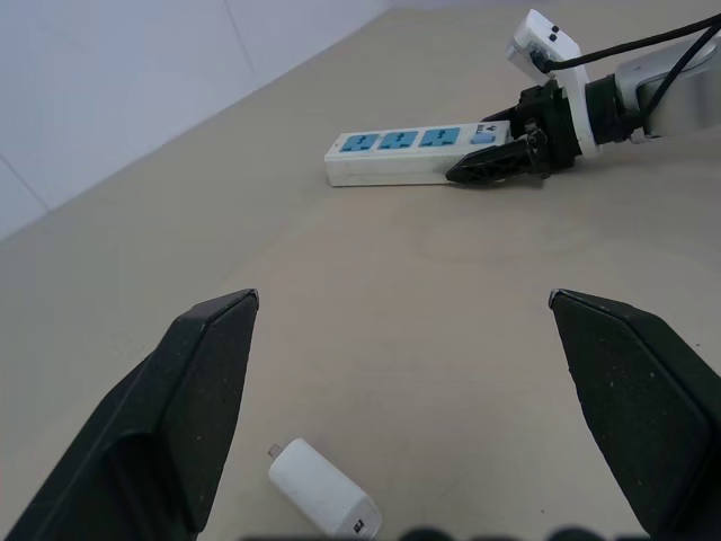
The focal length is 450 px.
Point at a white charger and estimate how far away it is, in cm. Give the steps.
Location: (329, 498)
Opposite edges: (304, 514), (340, 472)
Apparent size = √((340 − 304)² + (514 − 472)²) = 55 px
Physical size ≈ 2.4 cm
Distance = focal length × physical size ÷ apparent size = 450 × 2.4 ÷ 55 = 19.6 cm
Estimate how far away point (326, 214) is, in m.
0.443
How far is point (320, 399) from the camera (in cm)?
27.5
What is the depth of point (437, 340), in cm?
29.0
